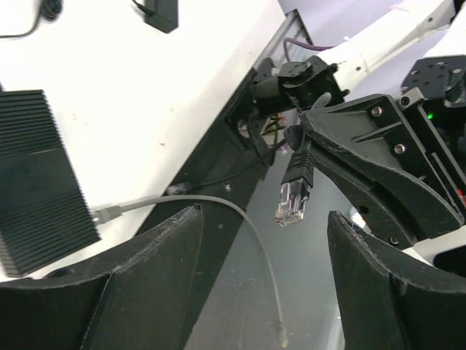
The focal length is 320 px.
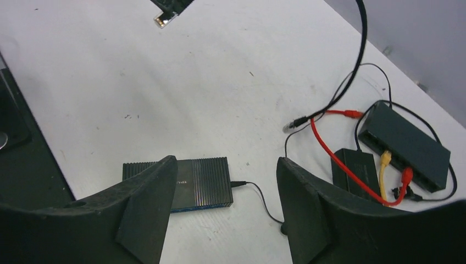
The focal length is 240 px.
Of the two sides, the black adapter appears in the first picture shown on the left.
